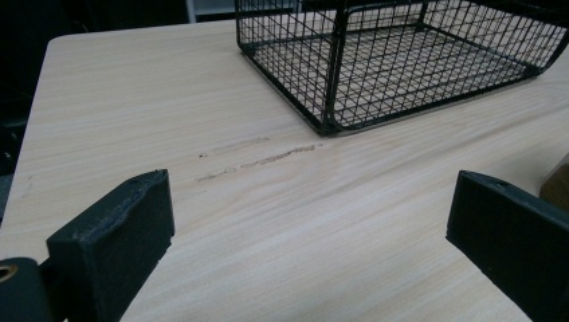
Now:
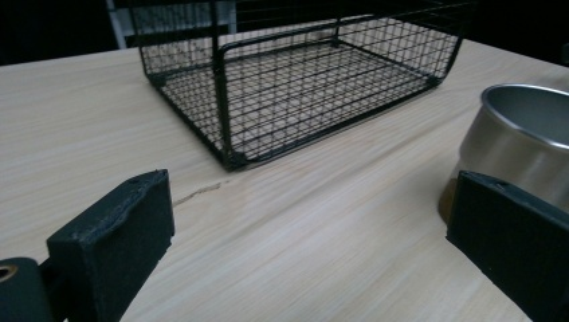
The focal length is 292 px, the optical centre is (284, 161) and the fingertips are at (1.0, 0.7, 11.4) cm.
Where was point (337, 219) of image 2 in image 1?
[431, 190]
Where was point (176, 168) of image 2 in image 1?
[272, 128]
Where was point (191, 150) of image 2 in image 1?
[284, 114]
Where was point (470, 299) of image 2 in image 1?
out of view
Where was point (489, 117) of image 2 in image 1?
out of view
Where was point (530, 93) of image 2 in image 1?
out of view
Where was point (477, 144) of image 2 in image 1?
out of view
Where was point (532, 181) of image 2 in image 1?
out of view
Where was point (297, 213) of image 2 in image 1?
[390, 181]
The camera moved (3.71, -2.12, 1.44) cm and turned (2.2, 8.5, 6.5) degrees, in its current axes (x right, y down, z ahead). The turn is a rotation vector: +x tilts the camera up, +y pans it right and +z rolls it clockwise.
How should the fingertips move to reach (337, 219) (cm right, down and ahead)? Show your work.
Same point in image 1: (431, 190)
Lens distortion: small
Without the rotation = (431, 190) rotated by (-2.2, -8.5, -6.5) degrees = (383, 186)
Shift in x = 383 - 337 = 46 px
Pixels from centre = 383 - 284 = 99 px
Depth = (focal length · move right - pixels from centre · move ahead) / shift = (292 · 3.71 - 99 · 1.44) / 46 = (1083.32 - 142.56) / 46 = 940.76 / 46 = 20.5 cm
Right of the camera = (x - centre x) · depth / focal length = (337 - 284) · 20.5 / 292 = 3.7 cm
Down from the camera = (y - centre y) · depth / focal length = (219 - 161) · 20.5 / 292 = 4.1 cm
Offset = (right, down, depth) - fingertips = (3.7, 4.1, 20.5) - (1.0, 0.7, 11.4) = (2.7, 3.4, 9.1) cm
Is that point where the fingertips would close? no
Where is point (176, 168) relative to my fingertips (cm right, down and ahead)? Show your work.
Same point in image 1: (272, 128)
Lens distortion: small
Without the rotation = (272, 128) rotated by (-2.2, -8.5, -6.5) degrees = (225, 143)
Shift in x = 225 - 176 = 49 px
Pixels from centre = 225 - 284 = -59 px
Depth = (focal length · move right - pixels from centre · move ahead) / shift = (292 · 3.71 - (-59) · 1.44) / 49 = (1083.32 - (-84.96)) / 49 = 1168.28 / 49 = 23.8 cm
Right of the camera = (x - centre x) · depth / focal length = (176 - 284) · 23.8 / 292 = -8.8 cm
Down from the camera = (y - centre y) · depth / focal length = (168 - 161) · 23.8 / 292 = 0.6 cm
Offset = (right, down, depth) - fingertips = (-8.8, 0.6, 23.8) - (1.0, 0.7, 11.4) = (-9.8, -0.1, 12.4) cm
Is that point where the fingertips would close? no
